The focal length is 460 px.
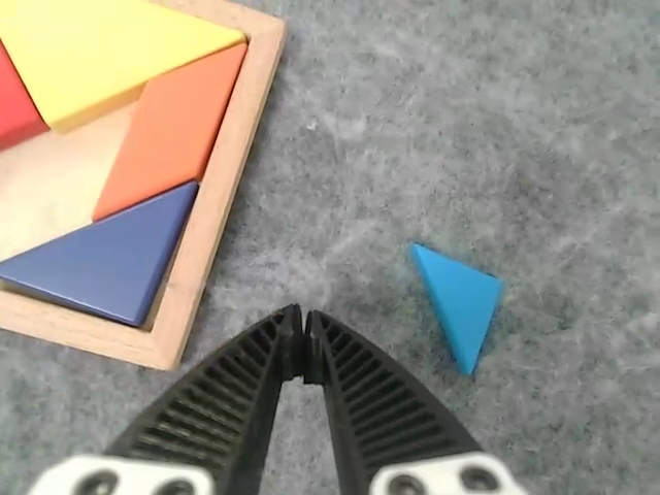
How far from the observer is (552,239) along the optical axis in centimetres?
17.2

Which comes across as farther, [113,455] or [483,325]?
[483,325]

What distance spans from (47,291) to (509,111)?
0.168 m

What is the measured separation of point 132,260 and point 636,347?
0.581ft

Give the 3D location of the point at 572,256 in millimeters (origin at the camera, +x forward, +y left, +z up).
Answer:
(172, -86, -3)

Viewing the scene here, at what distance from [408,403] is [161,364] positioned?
0.083 meters

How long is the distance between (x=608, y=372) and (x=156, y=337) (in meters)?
0.156

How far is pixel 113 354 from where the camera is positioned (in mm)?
139

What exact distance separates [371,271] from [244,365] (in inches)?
2.64

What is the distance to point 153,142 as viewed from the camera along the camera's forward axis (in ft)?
0.480

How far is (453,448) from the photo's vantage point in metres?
0.081

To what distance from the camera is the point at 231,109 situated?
0.152 metres

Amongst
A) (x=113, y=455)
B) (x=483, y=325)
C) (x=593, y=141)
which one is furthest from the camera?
(x=593, y=141)

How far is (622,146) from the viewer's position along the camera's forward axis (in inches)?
7.11

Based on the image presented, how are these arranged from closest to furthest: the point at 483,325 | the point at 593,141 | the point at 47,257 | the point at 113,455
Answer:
the point at 113,455
the point at 47,257
the point at 483,325
the point at 593,141

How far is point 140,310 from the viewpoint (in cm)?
14.1

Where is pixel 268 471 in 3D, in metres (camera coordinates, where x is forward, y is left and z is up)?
(0.150, 0.023, -0.072)

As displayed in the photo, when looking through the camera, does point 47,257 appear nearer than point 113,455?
No

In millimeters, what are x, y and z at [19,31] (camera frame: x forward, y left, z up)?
(145, 101, 68)

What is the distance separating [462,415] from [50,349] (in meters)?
0.136

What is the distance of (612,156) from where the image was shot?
0.589ft

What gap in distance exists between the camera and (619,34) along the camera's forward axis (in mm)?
187
